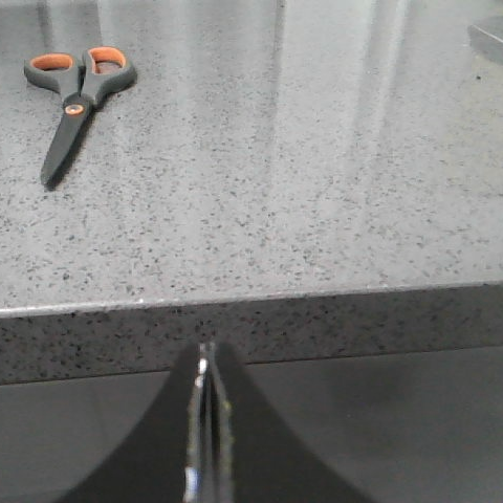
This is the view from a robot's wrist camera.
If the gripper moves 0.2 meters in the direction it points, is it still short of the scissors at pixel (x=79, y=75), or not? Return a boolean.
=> true
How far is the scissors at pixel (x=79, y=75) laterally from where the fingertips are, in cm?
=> 8.7 centimeters to the left
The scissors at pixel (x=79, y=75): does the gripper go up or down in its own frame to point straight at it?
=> up
